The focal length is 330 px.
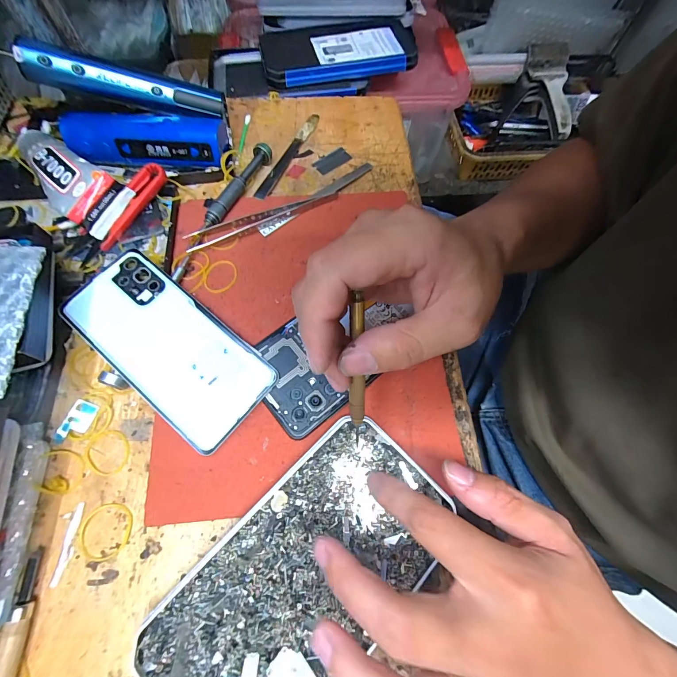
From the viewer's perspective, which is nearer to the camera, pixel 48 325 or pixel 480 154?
pixel 48 325

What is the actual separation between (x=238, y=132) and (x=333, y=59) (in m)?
0.150

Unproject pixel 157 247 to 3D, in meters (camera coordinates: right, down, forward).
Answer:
(-0.150, -0.076, 0.276)

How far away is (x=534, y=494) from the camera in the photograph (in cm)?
36.0

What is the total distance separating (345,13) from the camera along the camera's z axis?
38.9 cm

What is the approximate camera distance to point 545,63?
19.11 inches

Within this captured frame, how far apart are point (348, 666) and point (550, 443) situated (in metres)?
0.273

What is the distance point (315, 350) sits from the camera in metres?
0.140

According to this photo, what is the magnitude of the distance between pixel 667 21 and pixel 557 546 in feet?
2.355

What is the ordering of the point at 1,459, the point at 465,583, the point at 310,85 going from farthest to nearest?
the point at 310,85 > the point at 1,459 > the point at 465,583

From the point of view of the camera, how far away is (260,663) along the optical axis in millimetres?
173

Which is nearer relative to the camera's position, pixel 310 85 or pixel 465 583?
pixel 465 583

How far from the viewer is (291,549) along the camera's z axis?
185mm

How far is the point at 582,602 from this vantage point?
0.494 feet

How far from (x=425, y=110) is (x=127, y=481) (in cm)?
49.5

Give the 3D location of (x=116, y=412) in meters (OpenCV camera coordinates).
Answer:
(-0.152, 0.050, 0.228)

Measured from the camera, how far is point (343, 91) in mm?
368

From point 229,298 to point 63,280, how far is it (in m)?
0.119

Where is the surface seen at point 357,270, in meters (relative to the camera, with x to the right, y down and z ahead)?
(0.008, -0.027, 0.133)

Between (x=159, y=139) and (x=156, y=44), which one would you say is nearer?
(x=159, y=139)

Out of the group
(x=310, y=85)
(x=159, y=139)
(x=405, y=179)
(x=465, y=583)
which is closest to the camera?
(x=465, y=583)

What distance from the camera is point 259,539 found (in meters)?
0.193
